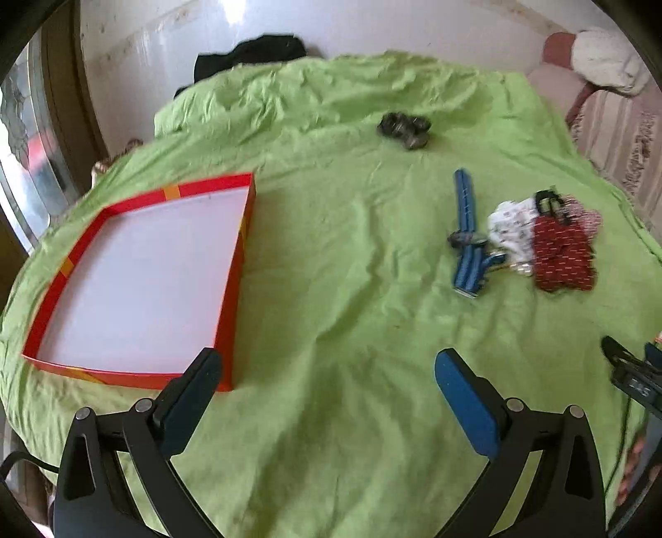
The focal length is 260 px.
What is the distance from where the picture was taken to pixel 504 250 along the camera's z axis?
8.39 inches

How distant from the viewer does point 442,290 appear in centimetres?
18.9

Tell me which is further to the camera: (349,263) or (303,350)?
(349,263)

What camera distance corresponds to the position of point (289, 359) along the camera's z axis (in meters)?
0.154

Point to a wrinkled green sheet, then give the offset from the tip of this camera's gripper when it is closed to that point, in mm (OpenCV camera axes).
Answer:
(332, 290), offset (2, -24, 61)

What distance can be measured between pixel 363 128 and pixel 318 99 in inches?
4.98

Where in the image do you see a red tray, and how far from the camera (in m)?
(238, 264), 0.201 m

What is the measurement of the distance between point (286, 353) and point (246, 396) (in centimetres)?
3.8

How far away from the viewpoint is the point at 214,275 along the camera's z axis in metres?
0.205

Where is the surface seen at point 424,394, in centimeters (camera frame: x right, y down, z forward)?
(5.6, 6.8, 13.0)

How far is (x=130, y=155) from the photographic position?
44.5 cm

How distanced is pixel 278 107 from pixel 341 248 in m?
0.439

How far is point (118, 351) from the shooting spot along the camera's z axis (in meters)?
0.148

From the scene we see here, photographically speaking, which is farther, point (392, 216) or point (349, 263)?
point (392, 216)

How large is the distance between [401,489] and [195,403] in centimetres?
10.8

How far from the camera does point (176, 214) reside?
10.87 inches

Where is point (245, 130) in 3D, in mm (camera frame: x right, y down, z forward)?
(-181, -315, 460)

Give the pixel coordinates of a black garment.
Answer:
[252, 54]

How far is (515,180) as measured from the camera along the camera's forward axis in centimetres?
32.1
